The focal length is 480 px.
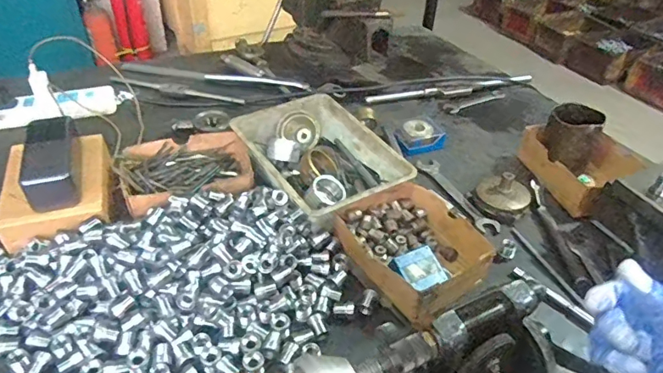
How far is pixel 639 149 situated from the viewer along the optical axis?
7.873ft

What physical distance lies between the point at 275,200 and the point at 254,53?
497mm

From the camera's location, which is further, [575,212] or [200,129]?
[200,129]

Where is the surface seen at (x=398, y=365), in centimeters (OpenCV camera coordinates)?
(4.5, 11.9, 31.6)

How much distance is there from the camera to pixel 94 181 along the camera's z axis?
62.3 centimetres

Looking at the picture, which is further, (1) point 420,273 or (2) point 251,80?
(2) point 251,80

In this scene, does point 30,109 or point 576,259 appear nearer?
point 576,259

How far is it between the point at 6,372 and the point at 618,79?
2.816 m

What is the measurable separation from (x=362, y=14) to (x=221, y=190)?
482mm

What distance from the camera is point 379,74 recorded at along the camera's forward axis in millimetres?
1018

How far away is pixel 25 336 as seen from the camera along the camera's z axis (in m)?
0.493

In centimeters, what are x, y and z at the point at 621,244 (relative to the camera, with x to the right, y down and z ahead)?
(39.1, 7.8, 64.4)

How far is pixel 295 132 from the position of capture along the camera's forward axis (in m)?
0.772

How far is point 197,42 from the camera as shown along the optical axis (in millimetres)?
2209

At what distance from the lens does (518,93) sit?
3.156 ft

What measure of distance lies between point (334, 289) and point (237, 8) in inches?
74.82

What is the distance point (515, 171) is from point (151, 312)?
1.891 ft

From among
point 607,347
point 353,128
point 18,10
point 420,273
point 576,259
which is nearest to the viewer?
point 607,347

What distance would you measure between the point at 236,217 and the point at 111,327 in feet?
0.609

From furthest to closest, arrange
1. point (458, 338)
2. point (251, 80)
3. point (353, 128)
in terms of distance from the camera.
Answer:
1. point (251, 80)
2. point (353, 128)
3. point (458, 338)

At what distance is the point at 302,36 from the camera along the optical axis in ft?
3.464

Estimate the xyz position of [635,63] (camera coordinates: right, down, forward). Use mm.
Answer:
(1529, -621, 2400)

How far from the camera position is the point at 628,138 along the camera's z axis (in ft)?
7.949
